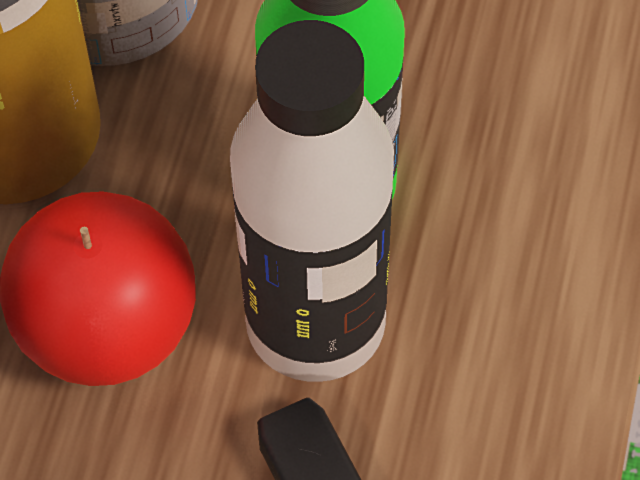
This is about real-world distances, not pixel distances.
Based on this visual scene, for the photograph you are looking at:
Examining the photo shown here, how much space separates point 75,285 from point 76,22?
9.1 centimetres

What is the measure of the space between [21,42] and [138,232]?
7.1cm

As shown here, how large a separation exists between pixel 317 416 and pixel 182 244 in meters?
0.072

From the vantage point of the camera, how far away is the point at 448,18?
2.330 ft

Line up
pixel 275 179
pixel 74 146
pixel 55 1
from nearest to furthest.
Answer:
1. pixel 275 179
2. pixel 55 1
3. pixel 74 146

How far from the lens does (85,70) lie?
25.30 inches

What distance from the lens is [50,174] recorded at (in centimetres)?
65.8

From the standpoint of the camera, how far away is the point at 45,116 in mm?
629

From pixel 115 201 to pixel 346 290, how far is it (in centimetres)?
8.4

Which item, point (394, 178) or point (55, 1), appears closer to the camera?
point (55, 1)

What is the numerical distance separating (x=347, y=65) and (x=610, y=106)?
0.204 metres

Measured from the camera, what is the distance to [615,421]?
0.631 metres

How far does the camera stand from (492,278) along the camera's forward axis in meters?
0.657

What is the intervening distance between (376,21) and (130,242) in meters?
0.106

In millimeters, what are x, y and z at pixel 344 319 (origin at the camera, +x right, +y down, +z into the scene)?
(8, 25, 601)

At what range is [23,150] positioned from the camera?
63.8 centimetres

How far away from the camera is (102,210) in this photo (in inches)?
23.85

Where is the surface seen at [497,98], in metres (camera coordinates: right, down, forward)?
(0.065, -0.052, 0.693)

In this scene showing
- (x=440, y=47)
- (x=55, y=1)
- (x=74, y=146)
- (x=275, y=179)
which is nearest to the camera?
(x=275, y=179)

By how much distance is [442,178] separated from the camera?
677mm

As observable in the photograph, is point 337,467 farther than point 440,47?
No

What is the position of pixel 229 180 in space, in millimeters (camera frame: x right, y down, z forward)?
(-33, -21, 677)
